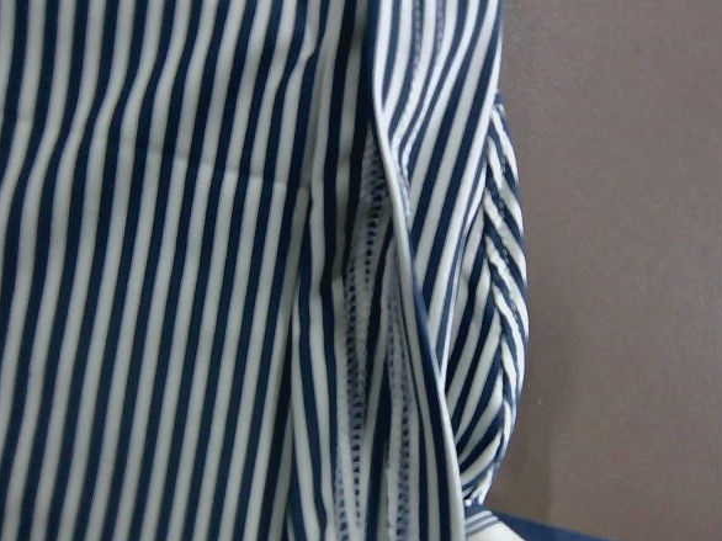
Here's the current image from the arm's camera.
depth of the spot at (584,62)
About 16.9 centimeters from the camera.
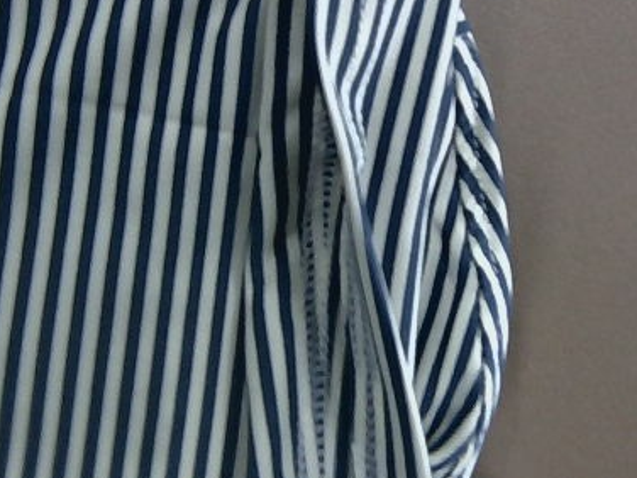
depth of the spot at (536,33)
About 19.8 centimeters from the camera.
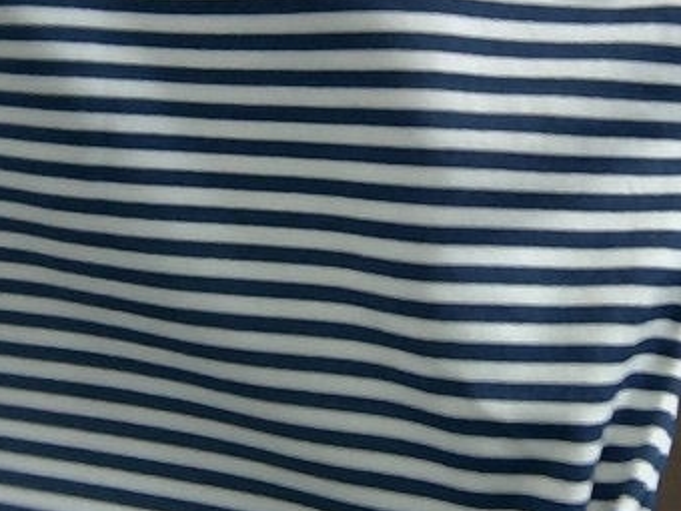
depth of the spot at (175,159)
About 19.6 centimeters from the camera.
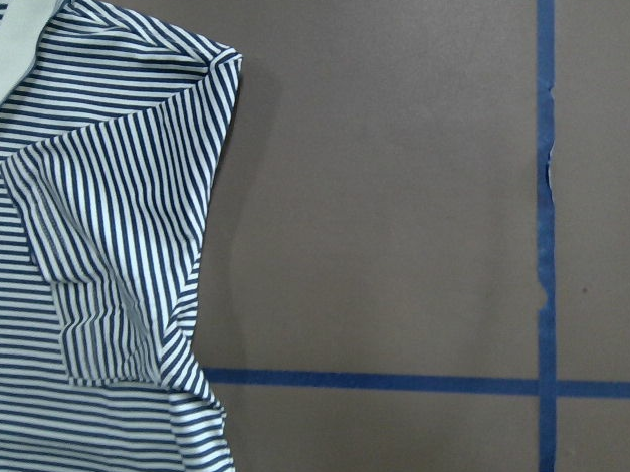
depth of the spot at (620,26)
About 27.0 centimeters from the camera.
